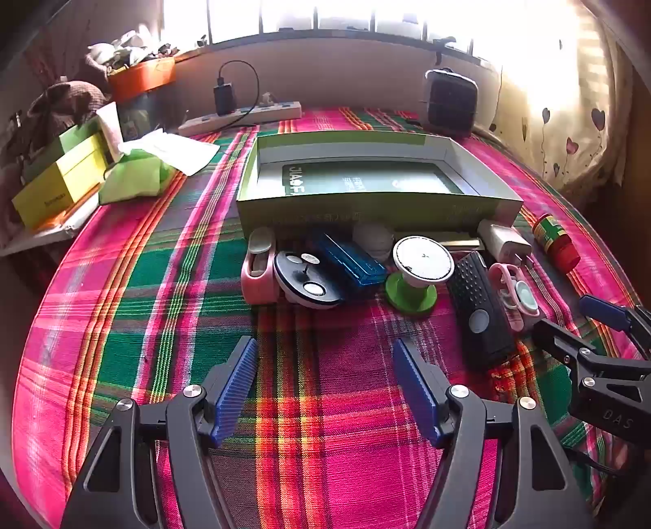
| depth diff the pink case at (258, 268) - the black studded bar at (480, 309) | 2.6 centimetres |
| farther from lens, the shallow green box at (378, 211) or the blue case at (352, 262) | the shallow green box |
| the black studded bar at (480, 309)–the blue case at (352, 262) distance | 7.5 centimetres |
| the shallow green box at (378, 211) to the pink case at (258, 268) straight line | 8.7 centimetres |
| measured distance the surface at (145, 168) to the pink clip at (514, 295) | 35.1 centimetres |
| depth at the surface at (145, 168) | 20.4 centimetres |
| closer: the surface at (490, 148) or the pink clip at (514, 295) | the pink clip at (514, 295) |
